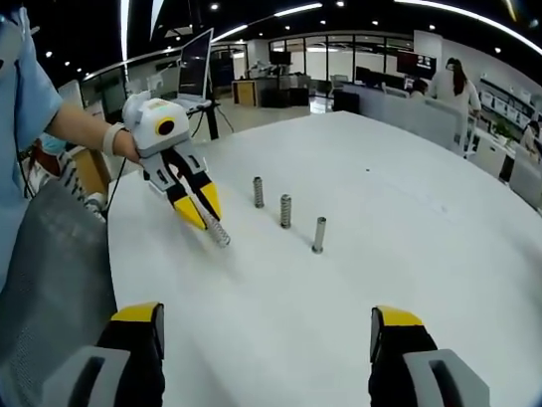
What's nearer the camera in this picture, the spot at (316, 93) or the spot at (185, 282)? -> spot at (185, 282)
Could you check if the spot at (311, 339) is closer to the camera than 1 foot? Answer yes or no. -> Yes
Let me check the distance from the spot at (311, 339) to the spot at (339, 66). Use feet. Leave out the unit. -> 20.0
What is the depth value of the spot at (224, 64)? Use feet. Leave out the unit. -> 16.4
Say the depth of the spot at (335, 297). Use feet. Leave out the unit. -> 0.8
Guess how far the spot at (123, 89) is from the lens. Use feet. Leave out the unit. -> 13.6
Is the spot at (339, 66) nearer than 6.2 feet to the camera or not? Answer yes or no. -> No
